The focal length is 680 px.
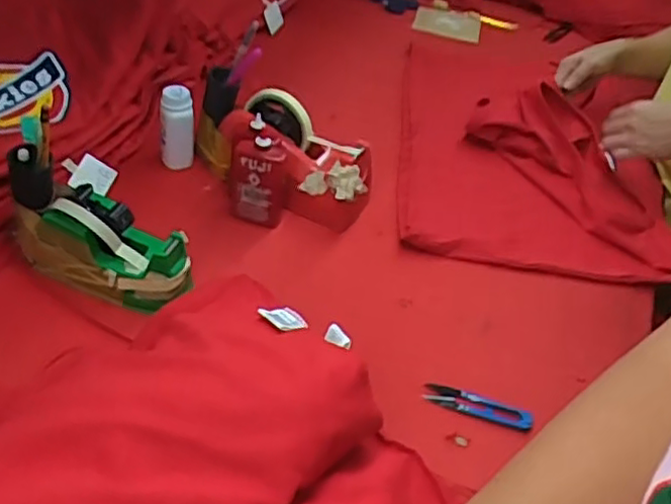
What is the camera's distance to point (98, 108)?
0.83 m

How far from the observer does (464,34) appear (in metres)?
1.26

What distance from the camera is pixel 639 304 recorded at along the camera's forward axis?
0.79m

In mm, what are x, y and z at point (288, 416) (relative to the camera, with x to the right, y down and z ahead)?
(-34, 117, 487)

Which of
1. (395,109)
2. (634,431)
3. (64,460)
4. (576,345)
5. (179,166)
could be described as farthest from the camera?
(395,109)

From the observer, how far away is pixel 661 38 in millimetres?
1082

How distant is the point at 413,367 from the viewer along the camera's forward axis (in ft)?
2.40

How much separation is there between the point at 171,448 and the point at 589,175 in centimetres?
69.6

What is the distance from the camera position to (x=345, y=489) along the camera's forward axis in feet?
1.63

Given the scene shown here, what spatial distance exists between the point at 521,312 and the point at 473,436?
0.19 meters

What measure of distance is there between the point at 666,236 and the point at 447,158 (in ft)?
1.00

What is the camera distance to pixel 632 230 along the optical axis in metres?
0.87

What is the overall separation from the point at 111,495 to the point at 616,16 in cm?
129.6

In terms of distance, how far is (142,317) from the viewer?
66.6 cm

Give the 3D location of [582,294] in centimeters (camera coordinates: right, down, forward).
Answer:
(28.7, 4.9, 79.1)

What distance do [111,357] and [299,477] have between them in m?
0.17

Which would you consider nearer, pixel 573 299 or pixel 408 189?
pixel 573 299

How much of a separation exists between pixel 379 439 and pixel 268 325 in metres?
0.13

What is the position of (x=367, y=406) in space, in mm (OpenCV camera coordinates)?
(24, 117, 519)

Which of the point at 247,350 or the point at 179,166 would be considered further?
the point at 179,166

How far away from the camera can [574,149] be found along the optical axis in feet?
3.12

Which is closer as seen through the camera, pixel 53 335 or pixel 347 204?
pixel 53 335

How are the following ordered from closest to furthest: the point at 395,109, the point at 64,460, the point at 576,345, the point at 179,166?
the point at 64,460 < the point at 576,345 < the point at 179,166 < the point at 395,109
